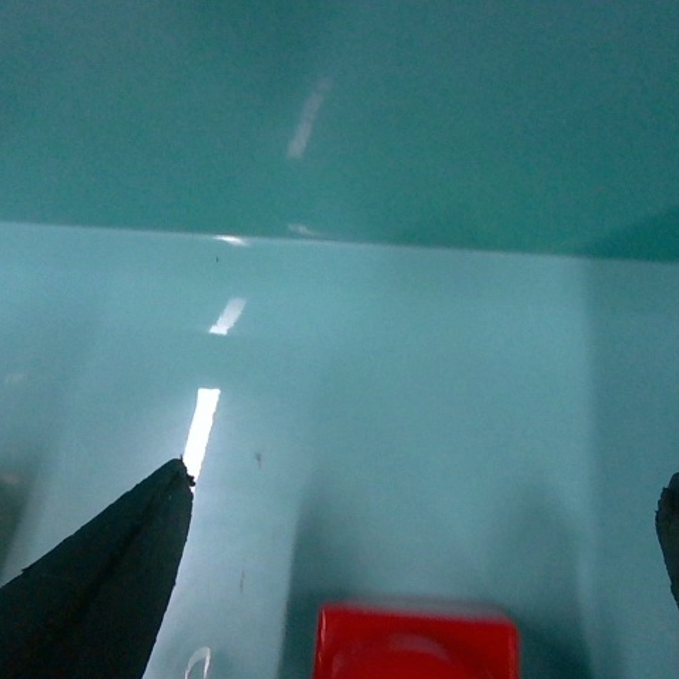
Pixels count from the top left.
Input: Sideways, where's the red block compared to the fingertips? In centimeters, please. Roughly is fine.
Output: Left: 1 cm.
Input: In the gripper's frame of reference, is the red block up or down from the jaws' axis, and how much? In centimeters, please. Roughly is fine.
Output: Down: 2 cm.
